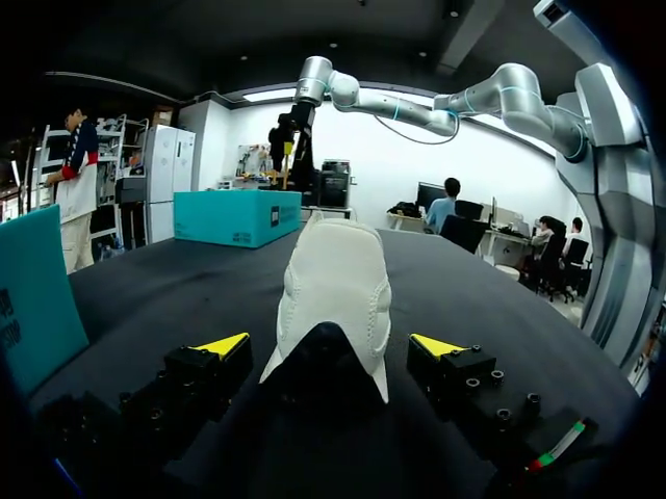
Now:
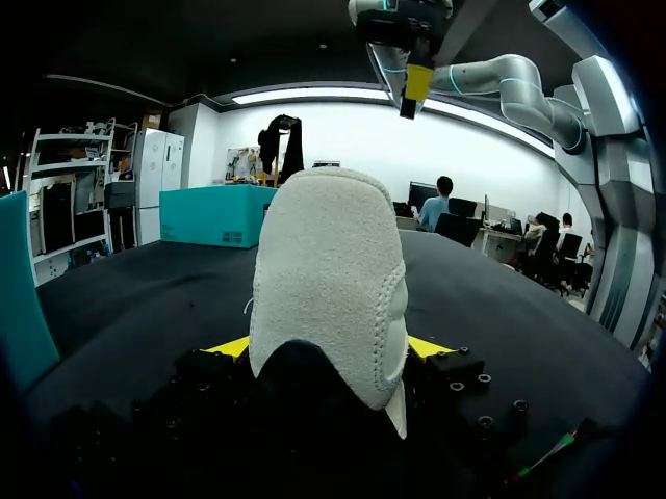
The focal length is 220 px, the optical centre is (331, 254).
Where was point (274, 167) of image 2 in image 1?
[284, 165]
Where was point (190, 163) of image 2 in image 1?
[201, 159]
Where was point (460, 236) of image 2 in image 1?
[465, 239]
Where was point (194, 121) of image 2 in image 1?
[204, 117]
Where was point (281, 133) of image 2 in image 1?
[292, 133]
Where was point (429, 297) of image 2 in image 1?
[418, 301]
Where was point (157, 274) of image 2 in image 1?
[174, 271]
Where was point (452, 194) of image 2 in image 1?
[459, 196]
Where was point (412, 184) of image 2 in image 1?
[421, 184]
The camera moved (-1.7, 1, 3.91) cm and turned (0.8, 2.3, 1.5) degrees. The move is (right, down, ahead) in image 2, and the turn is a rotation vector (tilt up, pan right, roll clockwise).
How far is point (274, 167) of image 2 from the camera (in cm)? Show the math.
Same point in image 1: (284, 165)
Lens distortion: too large to triangulate
Depth by eye: about 242.8 cm
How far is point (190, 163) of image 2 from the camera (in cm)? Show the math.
Same point in image 1: (201, 159)
Lens distortion: too large to triangulate
Depth by eye: about 269.9 cm
